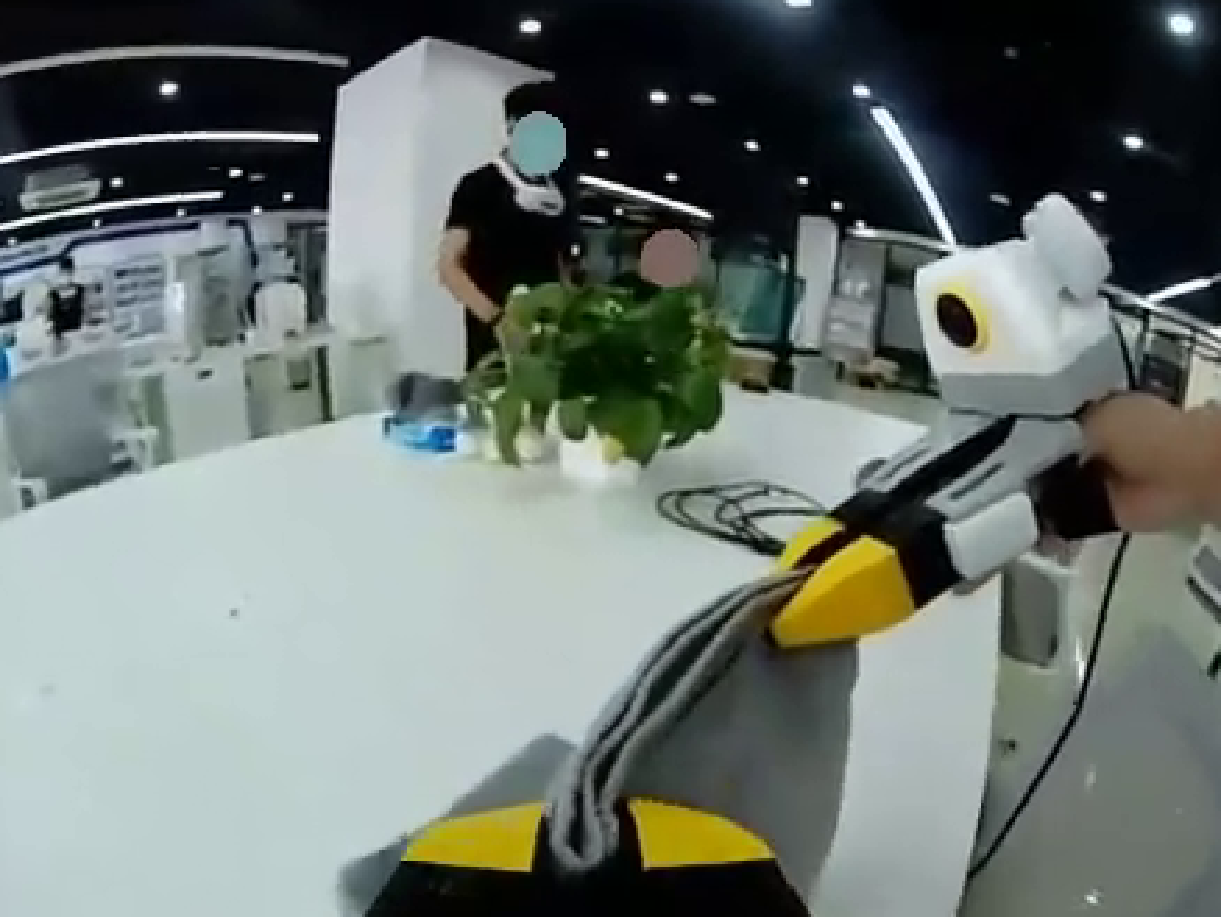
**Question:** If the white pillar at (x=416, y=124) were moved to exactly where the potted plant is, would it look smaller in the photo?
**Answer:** no

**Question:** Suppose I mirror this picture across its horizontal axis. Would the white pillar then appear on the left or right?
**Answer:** left

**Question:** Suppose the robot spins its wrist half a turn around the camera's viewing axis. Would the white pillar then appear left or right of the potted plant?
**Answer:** right

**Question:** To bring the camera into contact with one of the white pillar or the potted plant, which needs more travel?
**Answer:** the white pillar

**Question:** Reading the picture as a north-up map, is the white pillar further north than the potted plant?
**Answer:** yes

